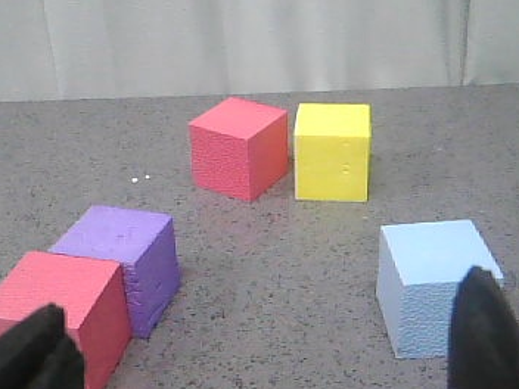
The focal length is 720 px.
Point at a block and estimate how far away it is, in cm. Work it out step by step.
Pixel: (425, 258)
Edge pixels: (435, 223), (444, 355)
Apparent span = √((444 − 435)² + (355 − 223)²) = 132 px
Physical span ≈ 8.2 cm
Depth = focal length × physical span ÷ apparent span = 720 × 8.2 ÷ 132 = 44.7 cm
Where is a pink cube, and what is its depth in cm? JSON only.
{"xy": [239, 137], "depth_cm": 57.5}
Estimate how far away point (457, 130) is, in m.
0.706
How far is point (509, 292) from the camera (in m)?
0.496
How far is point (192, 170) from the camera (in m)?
0.656
